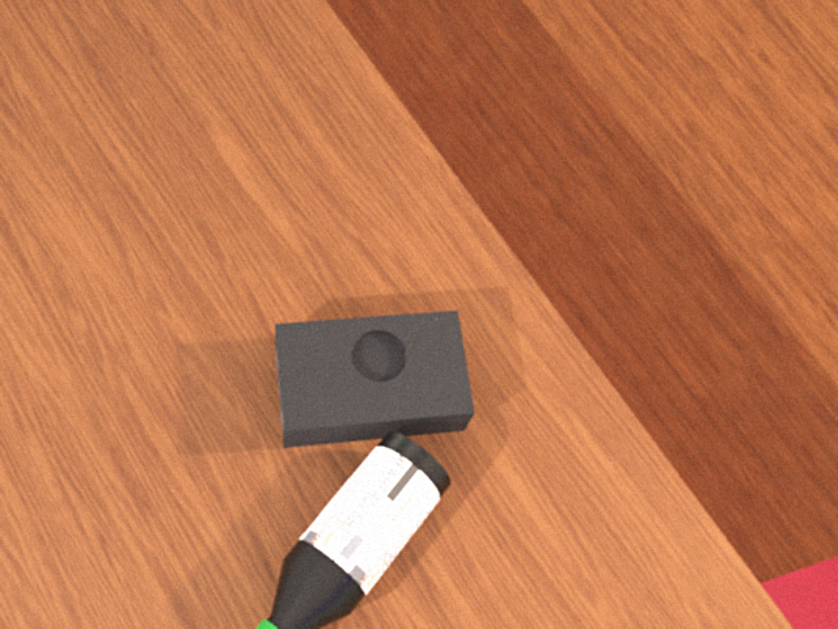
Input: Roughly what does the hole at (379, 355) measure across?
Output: 4 cm
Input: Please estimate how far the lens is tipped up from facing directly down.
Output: 25°
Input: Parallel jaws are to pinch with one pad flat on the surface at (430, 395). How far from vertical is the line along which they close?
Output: 0°
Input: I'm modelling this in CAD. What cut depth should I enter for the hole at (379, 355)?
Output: 1 cm
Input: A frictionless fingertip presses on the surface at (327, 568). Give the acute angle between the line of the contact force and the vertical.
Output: 0°
